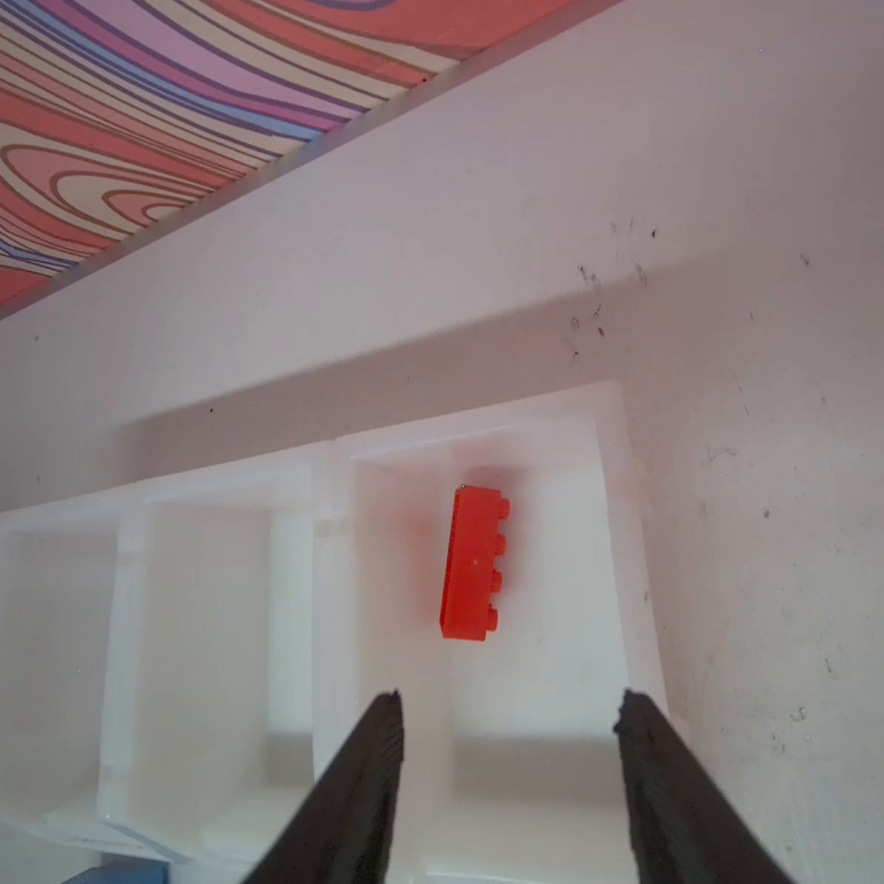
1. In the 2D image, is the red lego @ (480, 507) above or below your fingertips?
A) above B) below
A)
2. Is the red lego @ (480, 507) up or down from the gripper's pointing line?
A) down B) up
A)
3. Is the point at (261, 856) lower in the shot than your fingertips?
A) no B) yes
B)
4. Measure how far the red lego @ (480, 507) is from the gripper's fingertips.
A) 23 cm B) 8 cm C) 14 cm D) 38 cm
C)
